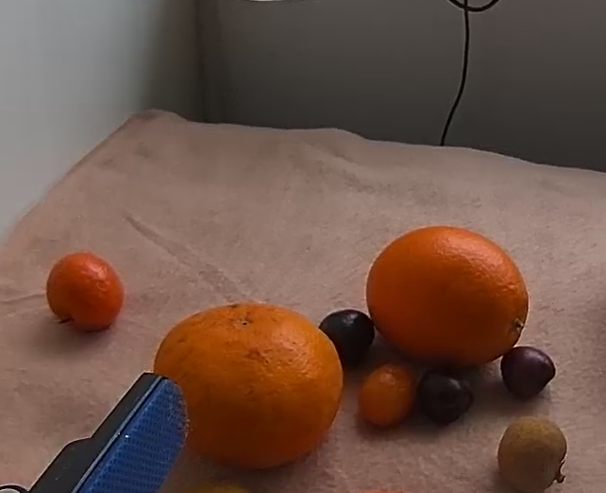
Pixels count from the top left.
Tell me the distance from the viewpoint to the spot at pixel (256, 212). Maybe 366 millimeters.
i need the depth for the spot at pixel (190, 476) The spot at pixel (190, 476) sits about 218 millimeters away.
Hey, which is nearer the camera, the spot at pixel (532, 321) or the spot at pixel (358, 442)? I'd say the spot at pixel (358, 442).
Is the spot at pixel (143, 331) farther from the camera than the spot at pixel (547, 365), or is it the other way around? That's the spot at pixel (143, 331).
